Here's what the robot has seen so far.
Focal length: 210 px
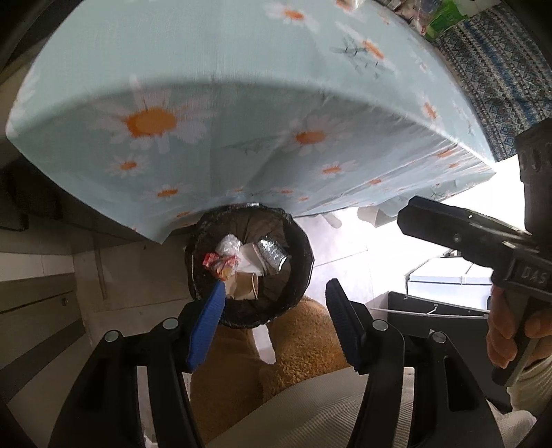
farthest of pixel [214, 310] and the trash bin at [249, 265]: the trash bin at [249, 265]
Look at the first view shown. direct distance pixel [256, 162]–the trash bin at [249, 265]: 33.9 cm
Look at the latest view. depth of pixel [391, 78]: 11.4 cm
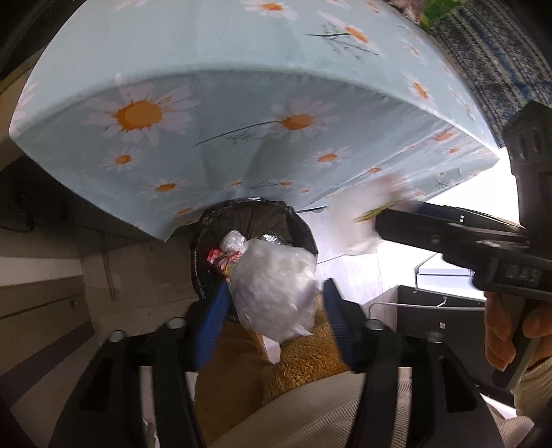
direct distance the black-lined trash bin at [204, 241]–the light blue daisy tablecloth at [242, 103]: 32.8 cm
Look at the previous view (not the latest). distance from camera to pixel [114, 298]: 67.4 cm
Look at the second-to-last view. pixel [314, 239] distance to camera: 108.4 cm
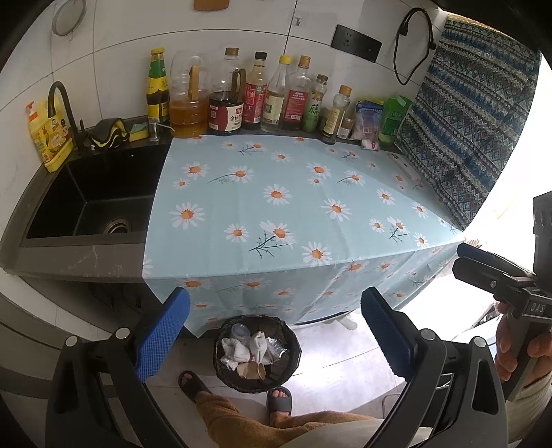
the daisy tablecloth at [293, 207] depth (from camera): 42.8 cm
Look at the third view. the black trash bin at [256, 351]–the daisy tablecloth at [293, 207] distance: 43.0 cm
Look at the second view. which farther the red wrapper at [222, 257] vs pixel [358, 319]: the red wrapper at [222, 257]
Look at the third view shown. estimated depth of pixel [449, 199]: 56.0 cm
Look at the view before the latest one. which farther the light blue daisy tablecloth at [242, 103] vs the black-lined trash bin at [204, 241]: the black-lined trash bin
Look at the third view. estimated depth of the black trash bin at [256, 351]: 54.9 cm
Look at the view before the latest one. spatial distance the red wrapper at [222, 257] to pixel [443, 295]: 105.5 cm
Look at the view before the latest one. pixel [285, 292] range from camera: 9.4 cm
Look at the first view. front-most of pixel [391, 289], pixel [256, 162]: pixel [256, 162]
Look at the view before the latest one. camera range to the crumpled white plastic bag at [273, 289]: 9.4 cm
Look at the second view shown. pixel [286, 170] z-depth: 25.6 cm
